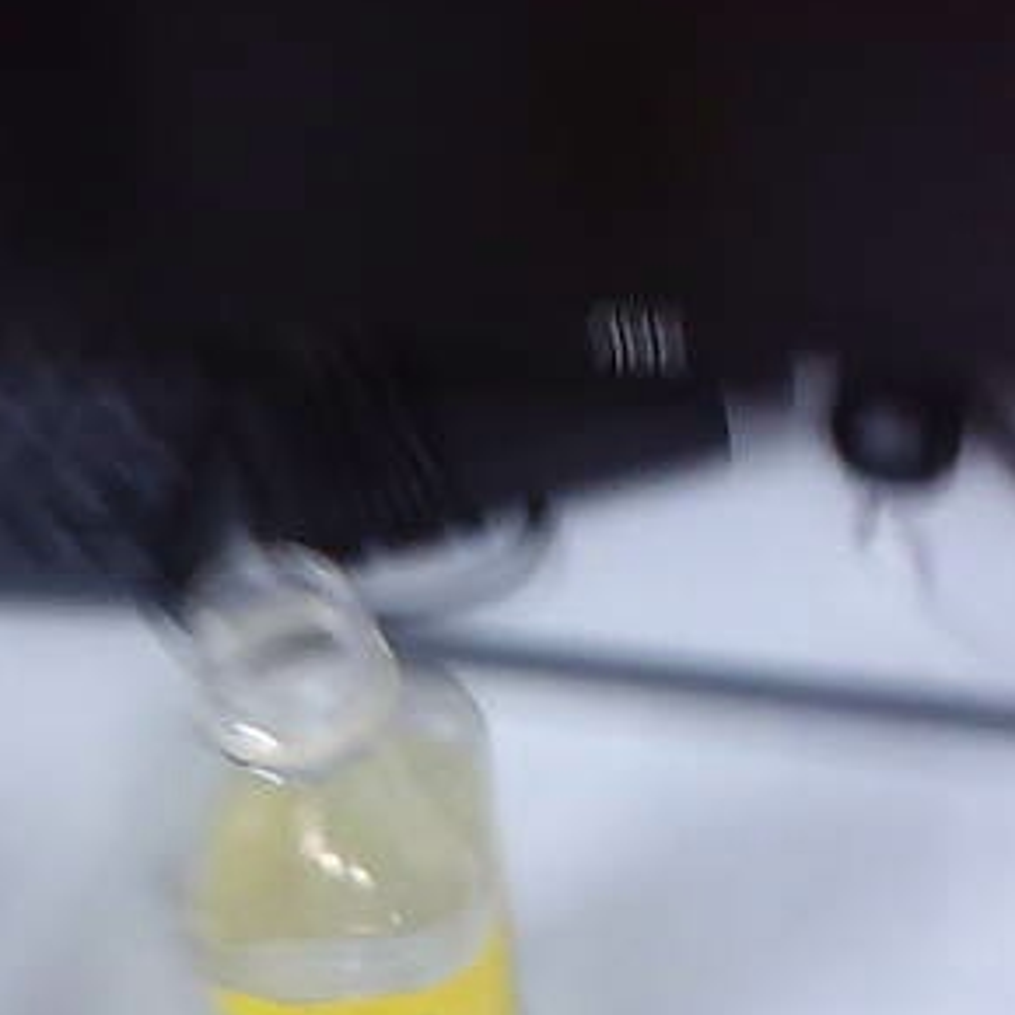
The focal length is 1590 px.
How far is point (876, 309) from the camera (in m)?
0.38
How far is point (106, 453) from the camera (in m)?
0.51
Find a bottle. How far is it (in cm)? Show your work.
Position in the image: (348, 908)
Endpoints: (191, 907), (496, 864)
Size in the image = √((496 − 191)² + (907 − 864)²) = 308 px
True size ≈ 5.5 cm
Distance from the camera = focal length × true size ÷ size in the image = 1590 × 5.5 ÷ 308 = 28.4 cm
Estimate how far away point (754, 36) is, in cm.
33.4
